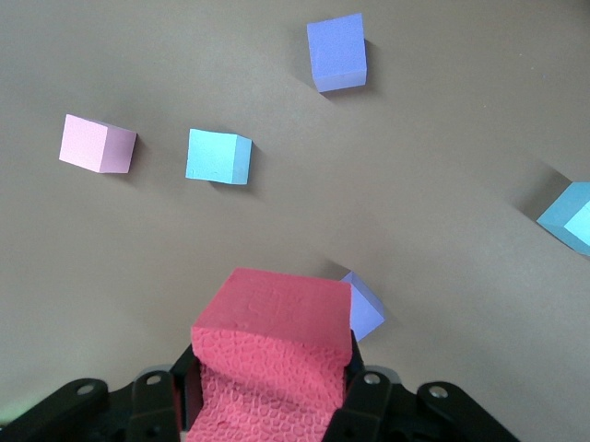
Give your best guess for how wide the blue block at <336, 39> is. Measure in inches. Answer in JSON.
Answer: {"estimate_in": 2.3}
